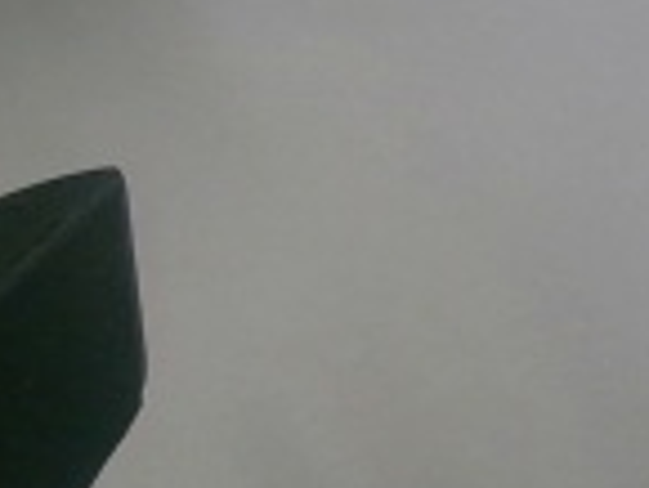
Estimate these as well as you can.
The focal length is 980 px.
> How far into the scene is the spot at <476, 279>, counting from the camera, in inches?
About 10.1 in.
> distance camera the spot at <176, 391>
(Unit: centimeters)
About 24.7 cm.
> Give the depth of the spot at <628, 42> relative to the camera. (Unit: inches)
About 12.1 in.
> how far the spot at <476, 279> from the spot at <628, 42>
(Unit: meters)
About 0.110 m.
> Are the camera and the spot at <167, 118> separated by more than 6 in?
Yes.
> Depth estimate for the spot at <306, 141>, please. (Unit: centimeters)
About 29.5 cm.
